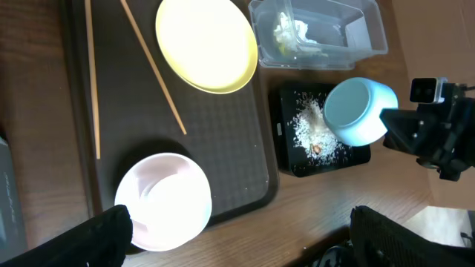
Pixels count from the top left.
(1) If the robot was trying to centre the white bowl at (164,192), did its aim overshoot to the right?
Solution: Yes.
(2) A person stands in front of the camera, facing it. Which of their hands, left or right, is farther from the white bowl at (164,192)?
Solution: Left.
